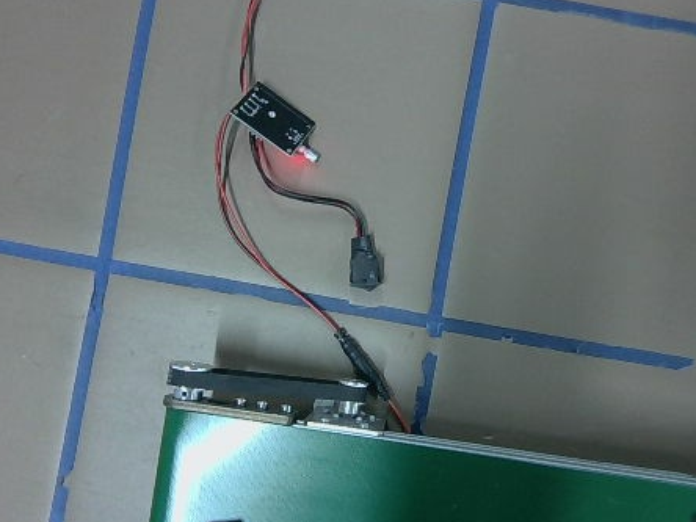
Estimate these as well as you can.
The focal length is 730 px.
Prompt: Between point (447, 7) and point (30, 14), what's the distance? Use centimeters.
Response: 30.2 cm.

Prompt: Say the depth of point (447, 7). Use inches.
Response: 20.7 in.

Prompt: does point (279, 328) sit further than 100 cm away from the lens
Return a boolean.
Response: False

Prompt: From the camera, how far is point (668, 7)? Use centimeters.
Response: 51.2 cm.

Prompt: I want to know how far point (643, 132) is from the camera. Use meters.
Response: 0.510 m.

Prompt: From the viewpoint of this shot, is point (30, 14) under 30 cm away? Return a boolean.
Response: False

